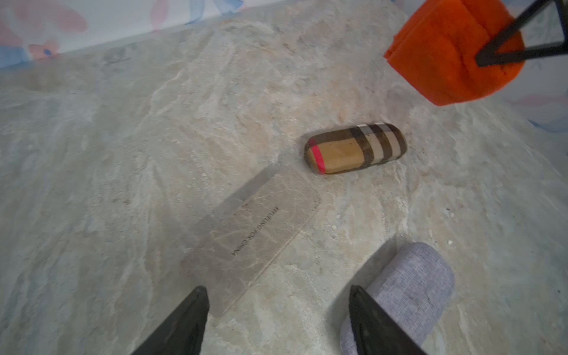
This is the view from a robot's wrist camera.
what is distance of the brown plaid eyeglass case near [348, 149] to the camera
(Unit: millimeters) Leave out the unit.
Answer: 269
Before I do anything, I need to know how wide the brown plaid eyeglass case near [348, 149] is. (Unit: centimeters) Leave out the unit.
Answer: 5.9
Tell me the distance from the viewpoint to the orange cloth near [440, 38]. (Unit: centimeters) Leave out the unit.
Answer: 22.8
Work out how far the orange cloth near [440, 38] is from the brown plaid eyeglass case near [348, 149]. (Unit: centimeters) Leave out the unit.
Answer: 15.2
